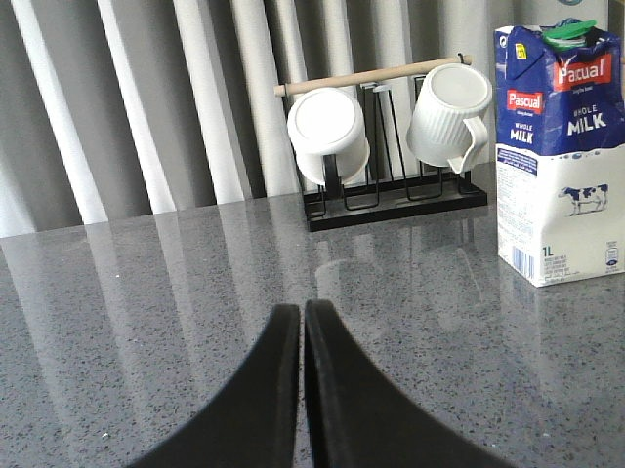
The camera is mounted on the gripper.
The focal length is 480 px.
<question>What's the z-distance of the spot at (263, 121) from the camera? (Unit: centimetres) Number only.</question>
<answer>73.0</answer>
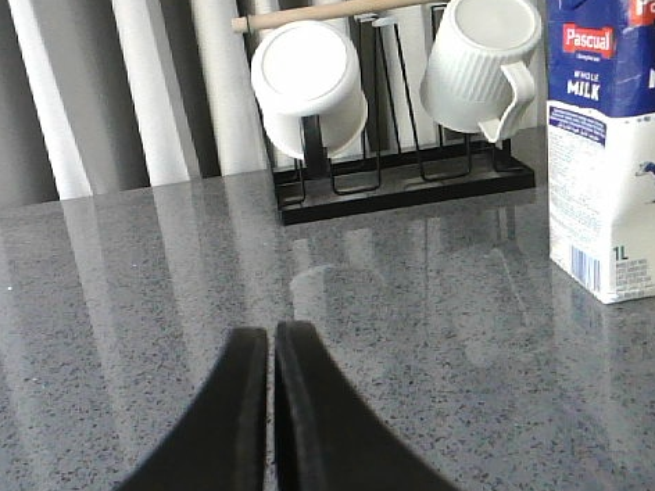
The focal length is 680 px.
<question>What's the z-distance of the spot at (536, 28) from the camera? (Unit: centimetres) Number only.</question>
<answer>52.0</answer>
